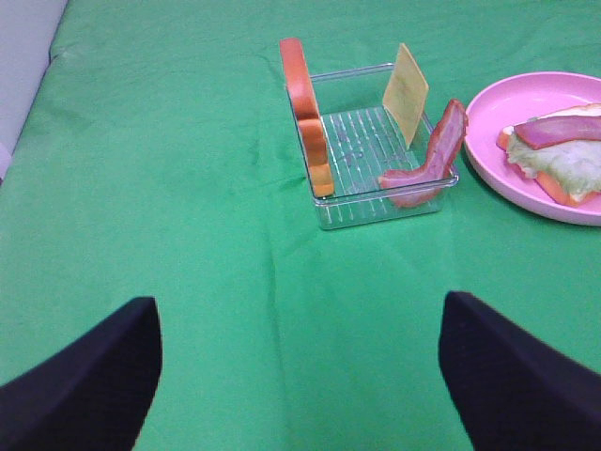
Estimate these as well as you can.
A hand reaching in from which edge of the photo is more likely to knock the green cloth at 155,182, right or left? left
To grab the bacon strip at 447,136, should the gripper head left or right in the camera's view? right
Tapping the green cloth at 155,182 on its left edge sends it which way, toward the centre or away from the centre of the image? toward the centre
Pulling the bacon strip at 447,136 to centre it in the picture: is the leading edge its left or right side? left
